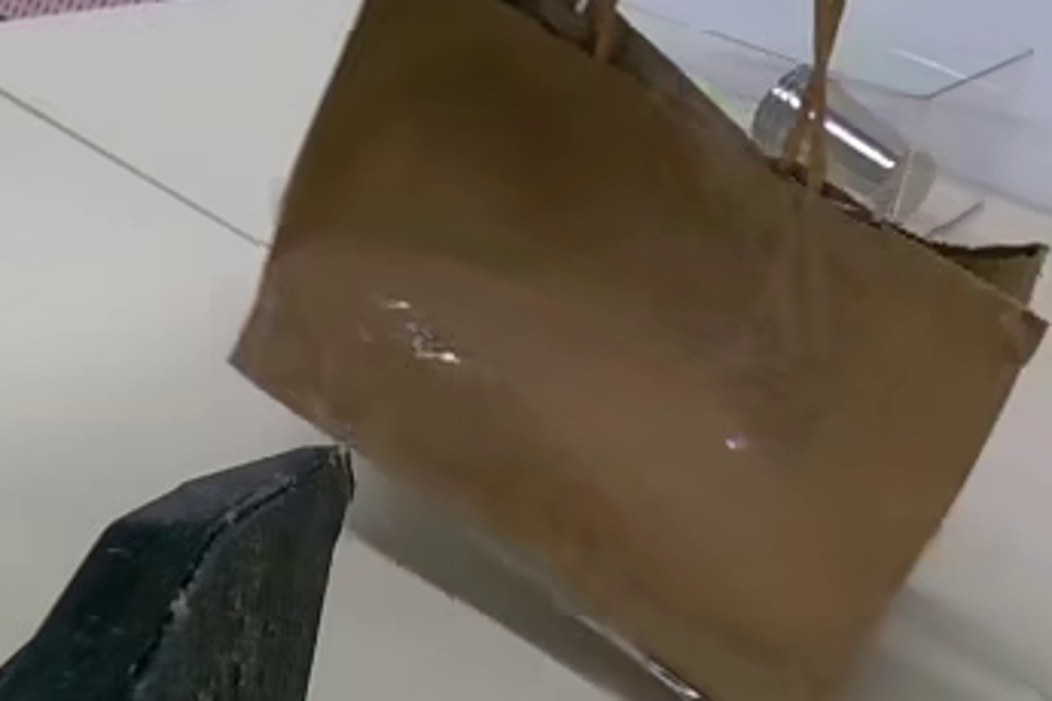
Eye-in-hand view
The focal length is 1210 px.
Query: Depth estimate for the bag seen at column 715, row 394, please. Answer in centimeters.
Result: 29.4
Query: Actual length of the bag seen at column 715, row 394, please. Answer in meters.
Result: 0.182
